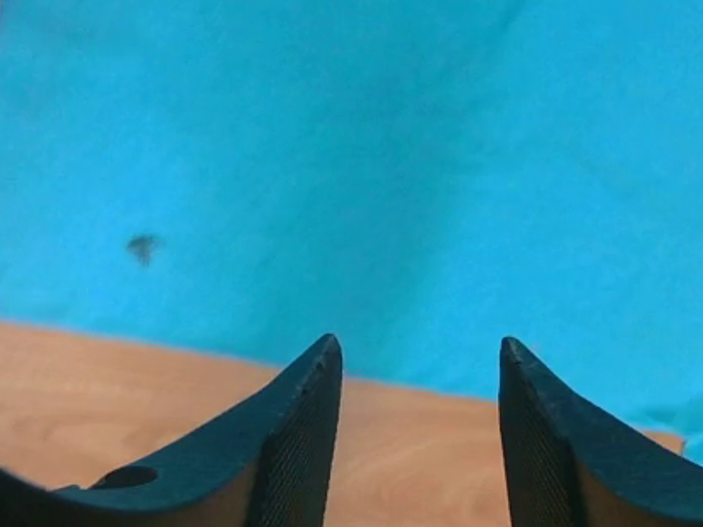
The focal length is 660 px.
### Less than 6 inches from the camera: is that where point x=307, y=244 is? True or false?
false

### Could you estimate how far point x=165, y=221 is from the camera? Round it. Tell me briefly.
Maybe 10 inches.

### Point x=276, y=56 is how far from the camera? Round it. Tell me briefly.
About 10 inches.

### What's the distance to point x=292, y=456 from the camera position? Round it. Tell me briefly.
Around 4 inches.

